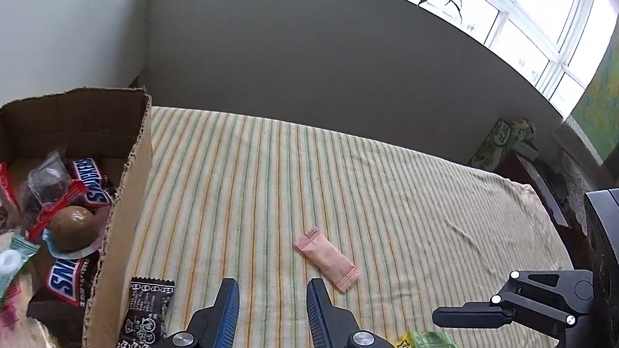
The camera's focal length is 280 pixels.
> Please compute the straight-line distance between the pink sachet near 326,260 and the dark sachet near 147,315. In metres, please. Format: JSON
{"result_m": 0.120}
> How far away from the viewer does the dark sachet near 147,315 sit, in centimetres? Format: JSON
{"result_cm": 13.4}
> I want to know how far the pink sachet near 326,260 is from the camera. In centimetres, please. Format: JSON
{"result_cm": 18.7}
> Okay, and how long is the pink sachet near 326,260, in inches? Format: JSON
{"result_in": 2.0}
